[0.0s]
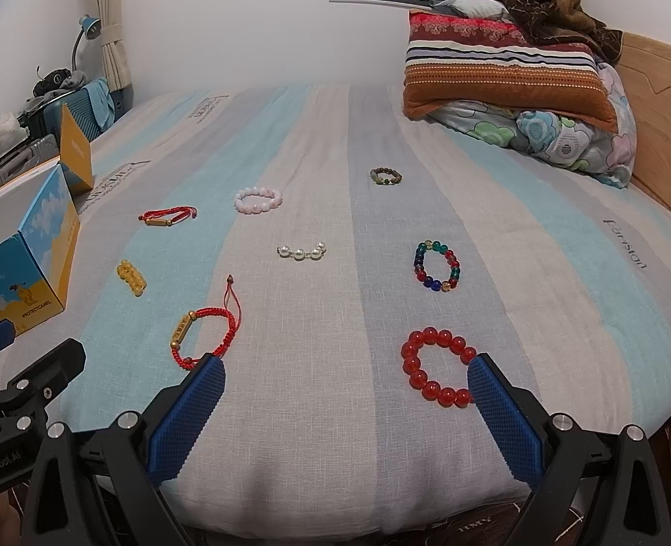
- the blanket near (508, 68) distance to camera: 582 millimeters
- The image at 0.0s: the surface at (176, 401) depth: 76 millimeters
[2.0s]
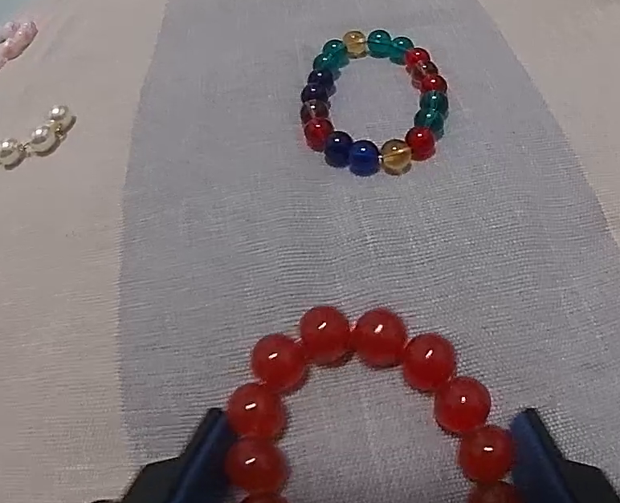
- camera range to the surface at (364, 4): 209 millimeters
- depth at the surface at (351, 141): 153 millimeters
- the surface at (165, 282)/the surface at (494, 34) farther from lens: the surface at (494, 34)
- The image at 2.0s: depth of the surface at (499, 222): 133 millimeters
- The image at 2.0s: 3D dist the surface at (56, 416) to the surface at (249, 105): 121 millimeters
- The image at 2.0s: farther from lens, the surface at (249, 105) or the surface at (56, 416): the surface at (249, 105)
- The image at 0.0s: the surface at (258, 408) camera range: 198 millimeters
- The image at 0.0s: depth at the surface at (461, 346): 235 millimeters
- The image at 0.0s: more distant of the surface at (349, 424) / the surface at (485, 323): the surface at (485, 323)
